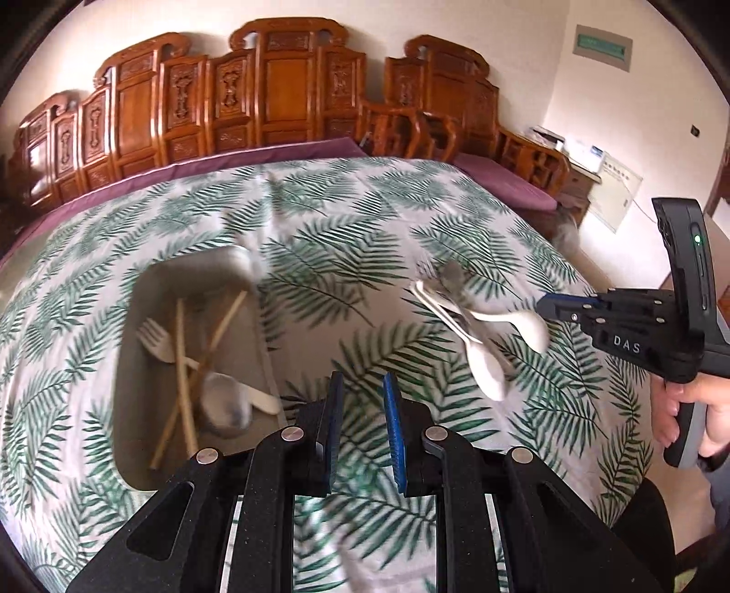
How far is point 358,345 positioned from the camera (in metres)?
0.249

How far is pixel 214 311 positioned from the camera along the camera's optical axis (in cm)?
24.7

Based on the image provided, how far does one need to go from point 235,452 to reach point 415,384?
154 millimetres

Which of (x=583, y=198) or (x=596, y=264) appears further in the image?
(x=596, y=264)

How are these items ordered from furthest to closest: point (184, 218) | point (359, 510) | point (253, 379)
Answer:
point (184, 218) → point (253, 379) → point (359, 510)

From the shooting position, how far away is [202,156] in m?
0.922

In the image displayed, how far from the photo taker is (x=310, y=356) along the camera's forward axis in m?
0.235

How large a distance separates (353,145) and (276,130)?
346 mm

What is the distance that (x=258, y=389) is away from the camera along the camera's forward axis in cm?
20.5

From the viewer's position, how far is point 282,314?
26.1cm

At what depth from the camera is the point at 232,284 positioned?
26.4 cm

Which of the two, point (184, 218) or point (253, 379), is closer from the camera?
point (253, 379)

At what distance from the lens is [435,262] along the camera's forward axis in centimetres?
34.8

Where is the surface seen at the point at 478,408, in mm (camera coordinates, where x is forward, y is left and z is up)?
(217, -98, -84)

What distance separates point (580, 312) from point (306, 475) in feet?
0.657

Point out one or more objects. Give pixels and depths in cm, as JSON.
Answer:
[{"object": "white fork", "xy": [158, 342], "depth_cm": 20.0}, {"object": "leaf-patterned tablecloth", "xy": [347, 237], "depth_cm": 36.1}, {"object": "grey tray", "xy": [137, 319], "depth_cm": 18.6}, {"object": "blurred spoon", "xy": [228, 402], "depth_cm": 19.1}]

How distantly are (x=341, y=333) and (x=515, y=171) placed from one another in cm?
144.3

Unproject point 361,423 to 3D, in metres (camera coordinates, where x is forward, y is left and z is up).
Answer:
(0.199, 0.003, -0.085)
